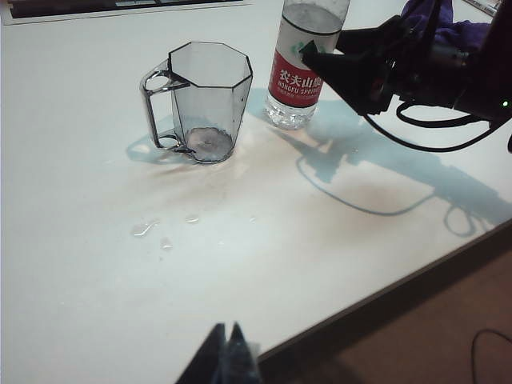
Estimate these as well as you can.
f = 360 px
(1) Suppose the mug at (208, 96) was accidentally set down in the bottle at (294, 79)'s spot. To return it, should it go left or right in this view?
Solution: left
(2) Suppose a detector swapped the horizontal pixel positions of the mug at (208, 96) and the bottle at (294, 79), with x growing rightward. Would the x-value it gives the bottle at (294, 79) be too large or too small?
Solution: too small
